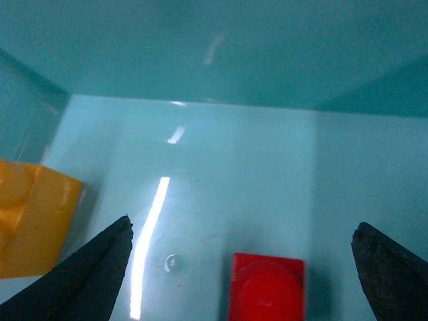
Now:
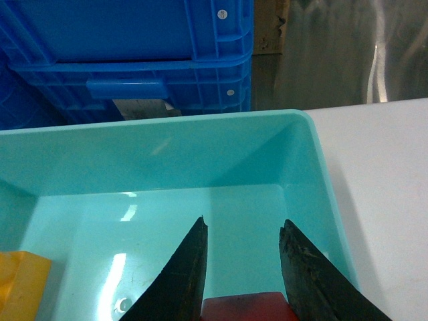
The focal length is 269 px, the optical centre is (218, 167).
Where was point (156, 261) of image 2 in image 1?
[222, 210]
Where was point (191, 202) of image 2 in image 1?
[283, 130]
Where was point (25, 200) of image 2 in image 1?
[54, 98]
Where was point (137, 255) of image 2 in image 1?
[195, 196]
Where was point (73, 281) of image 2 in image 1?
[106, 216]
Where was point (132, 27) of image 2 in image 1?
out of view
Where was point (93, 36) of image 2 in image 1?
out of view
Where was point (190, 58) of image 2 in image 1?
out of view
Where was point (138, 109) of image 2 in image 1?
out of view
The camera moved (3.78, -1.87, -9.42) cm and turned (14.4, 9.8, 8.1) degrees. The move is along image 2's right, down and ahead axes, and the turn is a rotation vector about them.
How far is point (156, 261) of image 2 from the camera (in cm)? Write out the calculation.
In image 1: (222, 210)
Lens distortion: small
Without the rotation = (222, 210) rotated by (-14.4, -9.8, -8.1) degrees = (186, 287)
Shift in x = 186 - 156 = 30 px
Pixels from centre = 186 - 218 = -32 px
Depth = (focal length × move right - pixels from centre × move ahead) / shift = (269 × 3.78 - (-32) × (-9.42)) / 30 = (1016.82 - 301.44) / 30 = 715.38 / 30 = 23.8 cm
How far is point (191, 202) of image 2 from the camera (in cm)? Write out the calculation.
In image 1: (283, 130)
Lens distortion: small
Without the rotation = (283, 130) rotated by (-14.4, -9.8, -8.1) degrees = (235, 193)
Shift in x = 235 - 191 = 44 px
Pixels from centre = 235 - 218 = 17 px
Depth = (focal length × move right - pixels from centre × move ahead) / shift = (269 × 3.78 - 17 × (-9.42)) / 44 = (1016.82 - (-160.14)) / 44 = 1176.96 / 44 = 26.7 cm
